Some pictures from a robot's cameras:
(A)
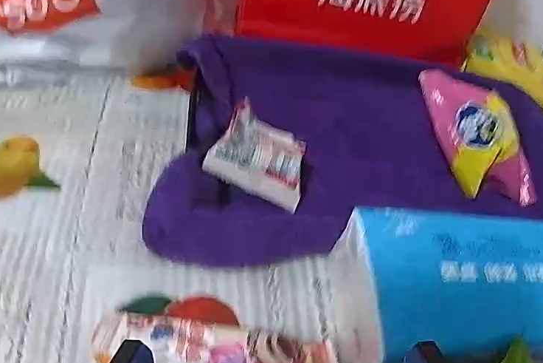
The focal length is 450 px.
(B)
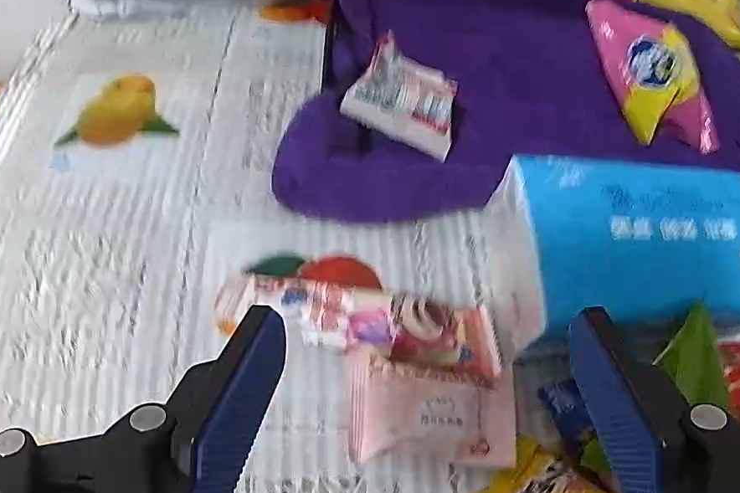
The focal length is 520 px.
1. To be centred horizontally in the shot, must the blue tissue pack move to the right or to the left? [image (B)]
left
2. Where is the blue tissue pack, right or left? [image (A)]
right
